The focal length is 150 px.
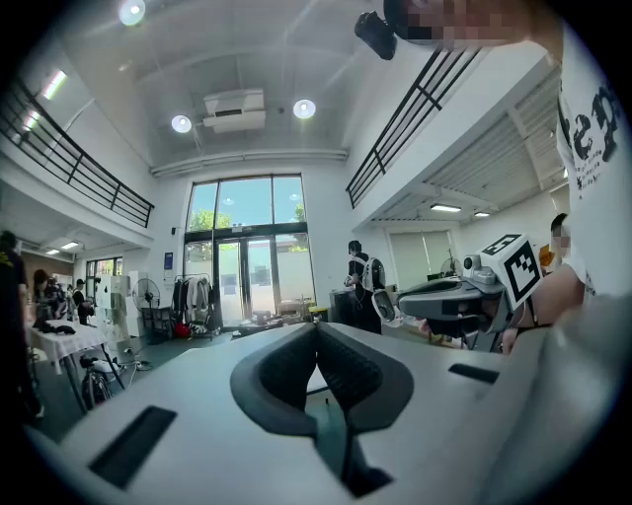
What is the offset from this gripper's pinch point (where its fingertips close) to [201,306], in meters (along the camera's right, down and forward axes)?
(-3.051, 1.452, 3.198)

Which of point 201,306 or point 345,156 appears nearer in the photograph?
point 201,306

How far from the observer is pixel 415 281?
504.9cm

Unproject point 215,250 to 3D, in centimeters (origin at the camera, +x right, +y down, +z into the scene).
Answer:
(-319.8, -1.0, 428.3)

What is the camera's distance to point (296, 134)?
4.778m

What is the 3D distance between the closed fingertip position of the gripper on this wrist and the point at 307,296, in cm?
462.2

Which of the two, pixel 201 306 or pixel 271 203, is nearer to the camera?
pixel 201 306

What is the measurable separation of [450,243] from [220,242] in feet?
32.048

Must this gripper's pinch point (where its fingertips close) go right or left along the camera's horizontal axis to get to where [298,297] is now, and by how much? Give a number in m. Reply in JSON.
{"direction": "left", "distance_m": 0.524}

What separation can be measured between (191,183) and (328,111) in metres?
5.599

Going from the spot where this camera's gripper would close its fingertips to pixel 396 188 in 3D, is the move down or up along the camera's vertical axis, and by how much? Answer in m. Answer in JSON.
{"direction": "up", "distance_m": 1.349}

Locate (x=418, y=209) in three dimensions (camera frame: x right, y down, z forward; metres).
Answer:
(3.077, -1.226, 3.886)

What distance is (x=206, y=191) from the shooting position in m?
4.728

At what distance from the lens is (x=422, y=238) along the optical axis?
18.153 feet

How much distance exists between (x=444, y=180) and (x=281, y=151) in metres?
4.944

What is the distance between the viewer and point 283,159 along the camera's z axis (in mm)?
4986

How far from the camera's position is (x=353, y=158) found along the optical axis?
184.44 inches

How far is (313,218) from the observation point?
488.9cm

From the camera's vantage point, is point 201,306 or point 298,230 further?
point 298,230

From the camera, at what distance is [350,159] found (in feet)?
16.141

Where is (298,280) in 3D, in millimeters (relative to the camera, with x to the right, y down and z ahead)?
(-521, 945, 4573)

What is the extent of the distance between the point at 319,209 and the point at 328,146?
2585mm

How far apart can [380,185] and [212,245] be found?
5.143 metres

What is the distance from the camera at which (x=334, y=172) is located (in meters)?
5.339

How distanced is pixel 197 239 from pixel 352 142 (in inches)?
247.53
